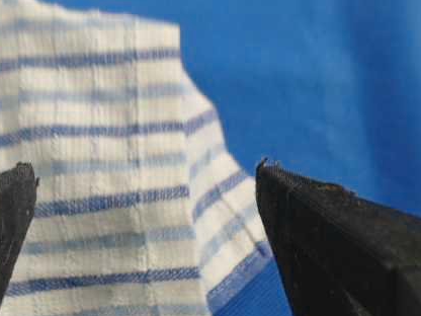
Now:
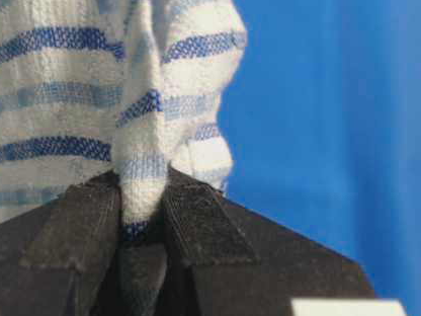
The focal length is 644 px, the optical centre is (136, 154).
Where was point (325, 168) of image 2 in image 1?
[323, 21]
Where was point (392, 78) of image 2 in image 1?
out of view
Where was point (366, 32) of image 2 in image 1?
out of view
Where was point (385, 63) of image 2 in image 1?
out of view
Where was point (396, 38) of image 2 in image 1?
out of view
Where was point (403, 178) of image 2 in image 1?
out of view
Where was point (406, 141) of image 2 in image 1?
out of view
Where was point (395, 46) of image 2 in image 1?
out of view
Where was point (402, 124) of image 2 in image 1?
out of view
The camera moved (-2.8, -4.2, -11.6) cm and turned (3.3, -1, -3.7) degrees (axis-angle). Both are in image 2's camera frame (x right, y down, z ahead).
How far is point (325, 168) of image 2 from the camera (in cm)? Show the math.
Match in image 1: (323, 21)
Lens distortion: small
With the camera's turn undone = (323, 21) rotated by (-3.3, 1, 3.7) degrees = (340, 71)
Disparity in y = 71 - 168 = -97 px
Pixels from centre = 71 - 154 = -83 px
Depth = (focal length * move down - pixels from centre * move ahead) / disparity = (644 * (-4.2) - (-83) * (-11.6)) / (-97) = (-2704.8 - 962.8) / (-97) = -3667.6 / (-97) = 37.8 cm
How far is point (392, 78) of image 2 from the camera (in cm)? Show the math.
Match in image 1: out of view, so can't triangulate
Depth by eye ≈ 40.1 cm
